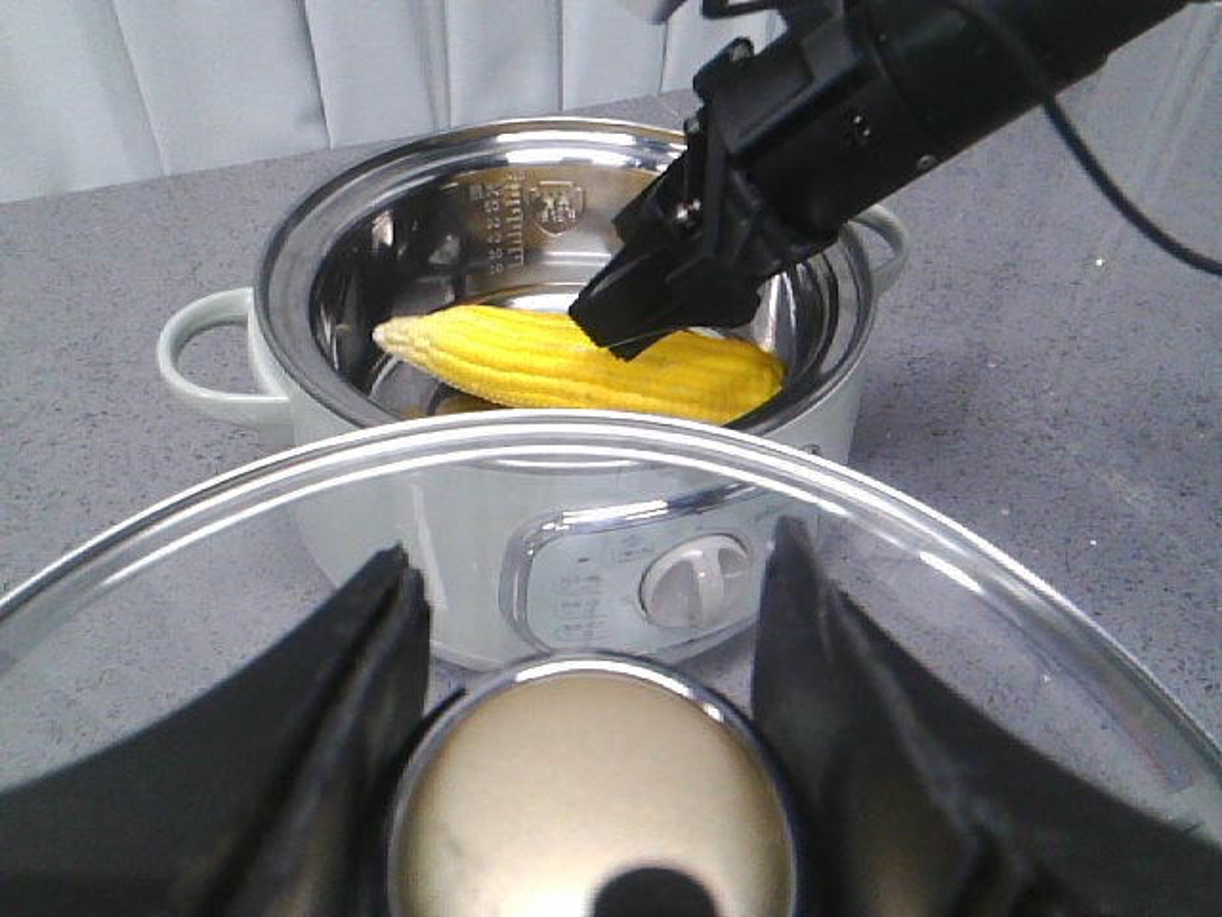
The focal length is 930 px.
required jaw opening for the knob = 3.6 cm
depth reading for the pot near 489,211 = 45.0 cm
Distance (the knob near 694,583, the pot near 489,211) = 22.6 cm
